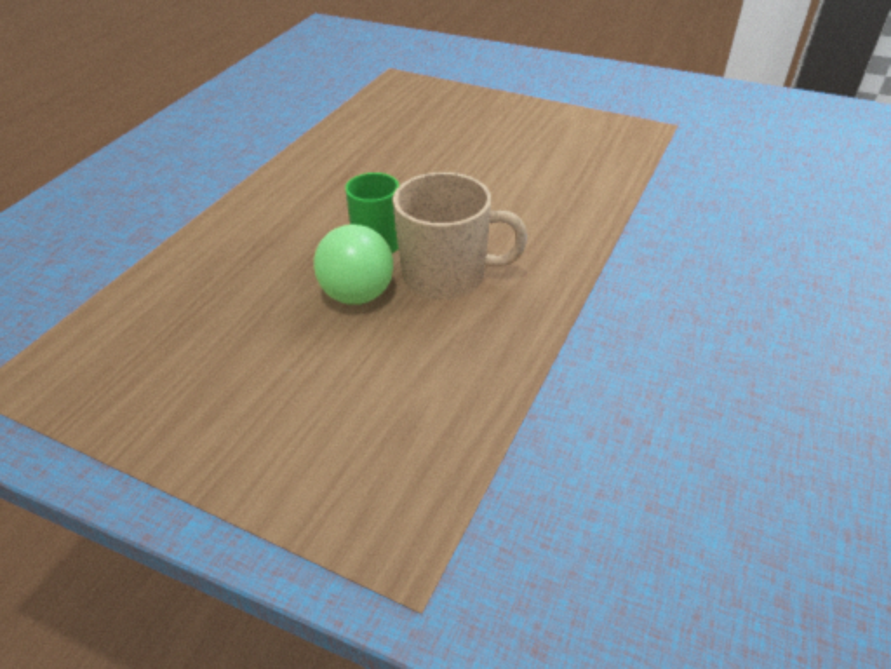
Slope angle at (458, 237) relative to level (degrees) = 89°
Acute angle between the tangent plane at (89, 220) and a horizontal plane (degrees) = 0°
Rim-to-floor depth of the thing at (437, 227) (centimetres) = 7.7 centimetres
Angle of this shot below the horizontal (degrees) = 43°
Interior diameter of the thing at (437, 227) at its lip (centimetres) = 7.5 centimetres
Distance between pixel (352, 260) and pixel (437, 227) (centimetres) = 7.3 centimetres
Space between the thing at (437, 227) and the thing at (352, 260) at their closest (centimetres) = 0.9 centimetres
